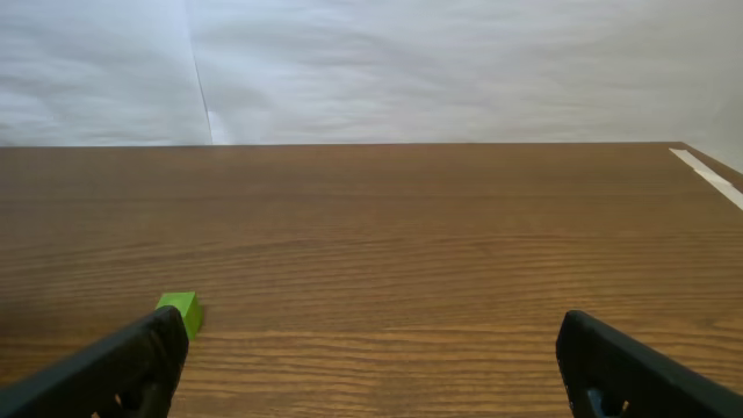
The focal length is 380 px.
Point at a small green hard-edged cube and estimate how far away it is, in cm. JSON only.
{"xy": [179, 297], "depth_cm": 30.6}
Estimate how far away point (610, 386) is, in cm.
7.8
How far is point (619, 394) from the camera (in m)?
0.075
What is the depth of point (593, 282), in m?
0.358
